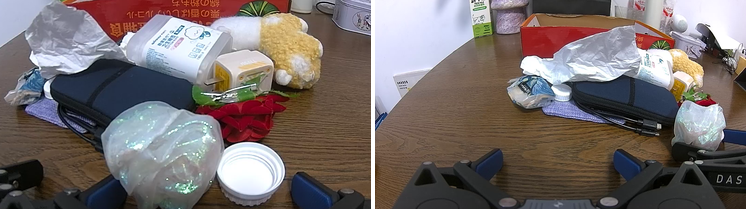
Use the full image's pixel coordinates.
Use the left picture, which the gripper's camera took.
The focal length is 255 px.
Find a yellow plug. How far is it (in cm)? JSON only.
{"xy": [244, 71], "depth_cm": 19.2}
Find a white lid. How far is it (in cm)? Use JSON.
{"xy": [251, 177], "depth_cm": 14.1}
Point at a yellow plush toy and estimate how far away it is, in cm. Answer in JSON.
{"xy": [292, 50], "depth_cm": 21.5}
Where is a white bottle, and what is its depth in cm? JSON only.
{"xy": [175, 50], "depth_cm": 20.8}
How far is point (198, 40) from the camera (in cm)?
21.7
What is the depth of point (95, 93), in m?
0.183
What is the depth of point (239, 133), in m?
0.164
